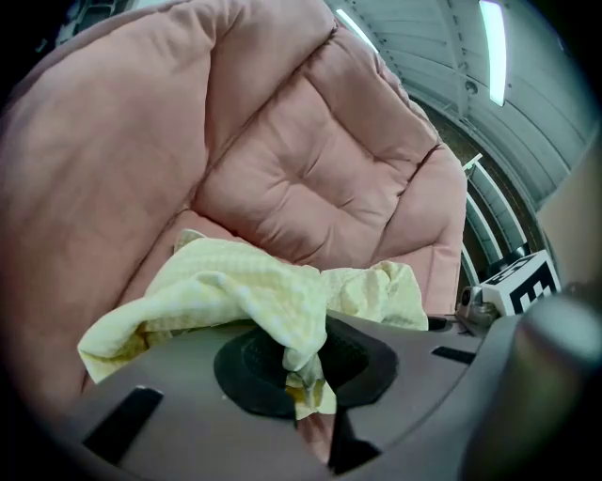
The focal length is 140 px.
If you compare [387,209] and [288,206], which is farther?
[387,209]

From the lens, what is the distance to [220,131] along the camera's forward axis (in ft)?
0.468

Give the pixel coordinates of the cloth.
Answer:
(235, 292)

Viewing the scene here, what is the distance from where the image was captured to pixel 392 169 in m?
0.255

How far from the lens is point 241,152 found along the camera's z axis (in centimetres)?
17.1

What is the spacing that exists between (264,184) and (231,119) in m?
0.102

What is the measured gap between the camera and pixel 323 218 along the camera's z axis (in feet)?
0.839

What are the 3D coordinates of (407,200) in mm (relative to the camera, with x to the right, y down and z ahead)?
(239, -90, 272)

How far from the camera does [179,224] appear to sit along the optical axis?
0.151 m

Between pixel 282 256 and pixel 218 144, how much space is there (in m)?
0.198

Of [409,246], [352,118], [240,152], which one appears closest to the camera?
[240,152]

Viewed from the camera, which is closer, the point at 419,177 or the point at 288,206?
the point at 288,206

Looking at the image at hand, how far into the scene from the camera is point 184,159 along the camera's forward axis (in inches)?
4.91

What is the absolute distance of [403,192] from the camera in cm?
28.0

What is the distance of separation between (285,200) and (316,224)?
7.0 cm

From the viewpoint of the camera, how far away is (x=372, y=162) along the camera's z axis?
0.822ft

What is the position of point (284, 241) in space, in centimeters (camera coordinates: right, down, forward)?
(-2.9, 0.3, 23.6)

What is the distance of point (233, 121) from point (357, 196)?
0.241 meters
